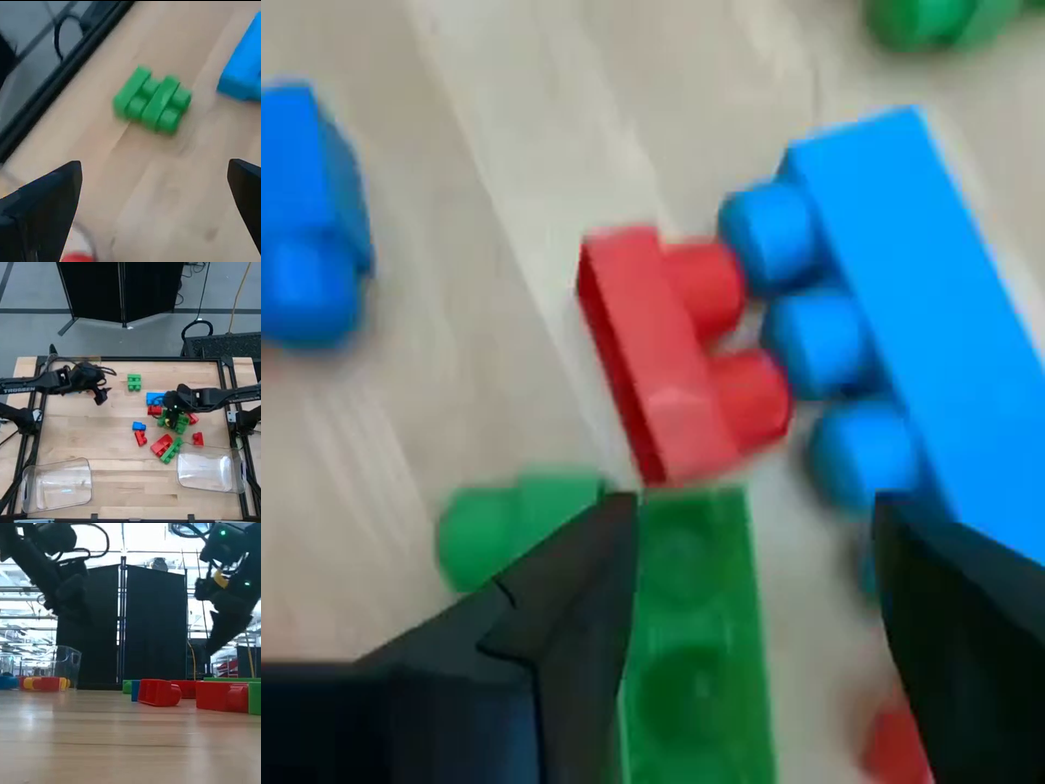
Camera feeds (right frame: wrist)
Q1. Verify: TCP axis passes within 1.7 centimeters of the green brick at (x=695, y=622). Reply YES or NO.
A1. NO

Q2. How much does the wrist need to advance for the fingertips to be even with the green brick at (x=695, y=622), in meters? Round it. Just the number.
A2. 0.03

